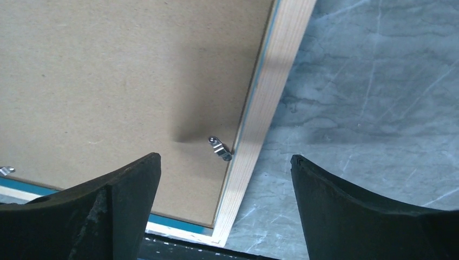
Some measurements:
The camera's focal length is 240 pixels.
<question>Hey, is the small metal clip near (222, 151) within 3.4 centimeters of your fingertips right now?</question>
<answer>Yep</answer>
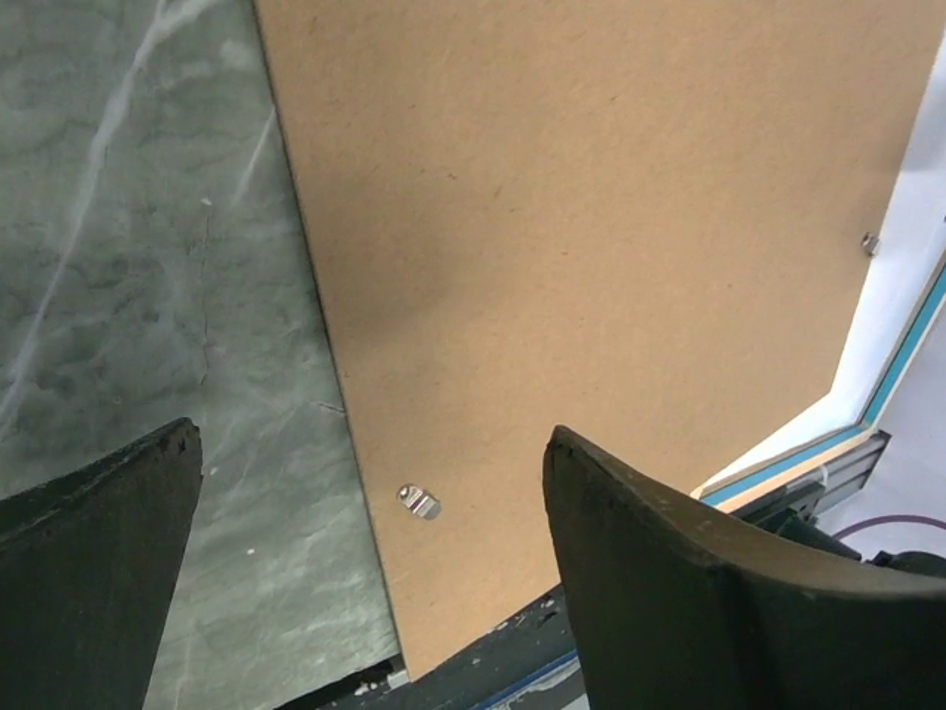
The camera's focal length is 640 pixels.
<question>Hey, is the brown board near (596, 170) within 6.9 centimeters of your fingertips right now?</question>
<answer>Nope</answer>
